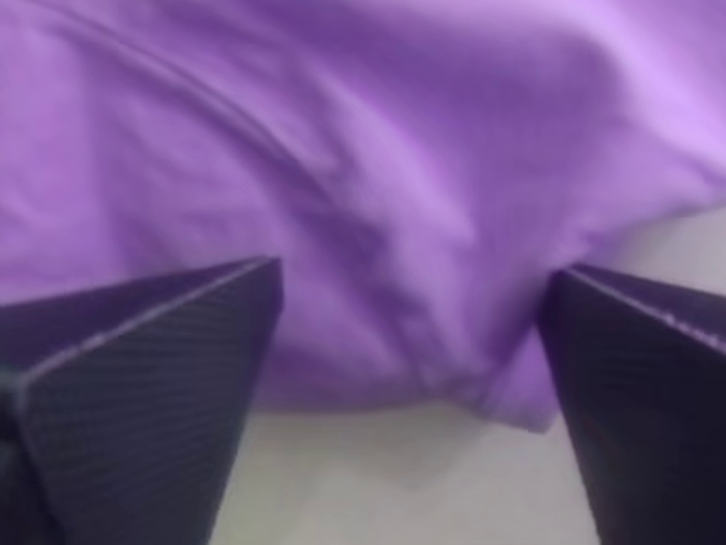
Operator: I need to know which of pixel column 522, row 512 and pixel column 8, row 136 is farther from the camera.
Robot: pixel column 522, row 512
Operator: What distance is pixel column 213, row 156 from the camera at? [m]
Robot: 0.122
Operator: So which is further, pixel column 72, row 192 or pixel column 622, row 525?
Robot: pixel column 72, row 192
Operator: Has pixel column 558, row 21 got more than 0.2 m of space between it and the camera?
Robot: No
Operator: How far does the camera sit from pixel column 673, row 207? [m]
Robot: 0.109
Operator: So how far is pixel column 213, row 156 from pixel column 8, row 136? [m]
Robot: 0.050
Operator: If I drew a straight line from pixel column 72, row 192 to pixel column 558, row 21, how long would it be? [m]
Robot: 0.108
